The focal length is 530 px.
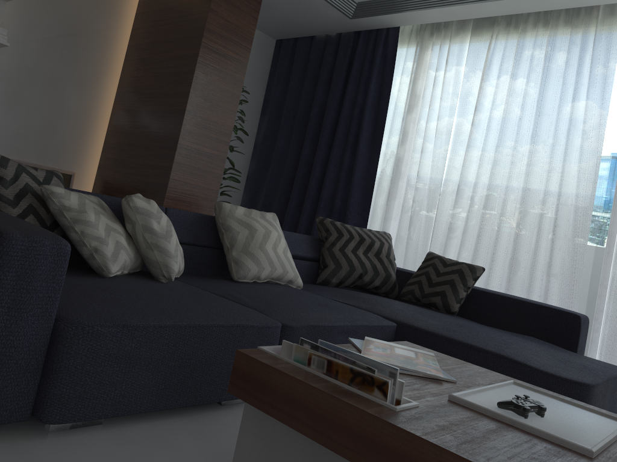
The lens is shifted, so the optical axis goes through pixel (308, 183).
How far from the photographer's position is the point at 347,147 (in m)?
4.83

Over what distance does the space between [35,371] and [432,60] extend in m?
3.94

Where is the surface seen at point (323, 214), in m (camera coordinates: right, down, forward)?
(0.14, 0.28, 4.86)

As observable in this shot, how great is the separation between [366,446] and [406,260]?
3.37m

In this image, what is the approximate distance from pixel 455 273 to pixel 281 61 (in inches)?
126

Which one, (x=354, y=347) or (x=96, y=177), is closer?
(x=354, y=347)

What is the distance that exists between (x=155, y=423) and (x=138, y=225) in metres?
0.82

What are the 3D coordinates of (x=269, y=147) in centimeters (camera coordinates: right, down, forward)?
(-41, -37, 553)

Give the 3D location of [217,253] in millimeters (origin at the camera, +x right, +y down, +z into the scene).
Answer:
(-481, 371, 2820)

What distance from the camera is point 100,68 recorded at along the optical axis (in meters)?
4.46

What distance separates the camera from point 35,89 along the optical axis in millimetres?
4100

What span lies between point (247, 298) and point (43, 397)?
3.30ft

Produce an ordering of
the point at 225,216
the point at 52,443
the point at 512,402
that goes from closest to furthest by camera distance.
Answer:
the point at 512,402 < the point at 52,443 < the point at 225,216

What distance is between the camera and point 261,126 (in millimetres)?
5648

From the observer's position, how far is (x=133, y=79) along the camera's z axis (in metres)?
4.32

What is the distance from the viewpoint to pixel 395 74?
474 cm

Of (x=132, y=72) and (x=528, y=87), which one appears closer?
(x=528, y=87)

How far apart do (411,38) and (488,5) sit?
0.86 m

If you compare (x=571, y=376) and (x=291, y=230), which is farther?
(x=291, y=230)

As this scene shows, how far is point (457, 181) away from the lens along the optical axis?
4218mm

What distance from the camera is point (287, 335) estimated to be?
6.50 feet

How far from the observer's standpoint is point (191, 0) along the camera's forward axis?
3989mm

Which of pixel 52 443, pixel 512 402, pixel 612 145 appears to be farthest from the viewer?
pixel 612 145
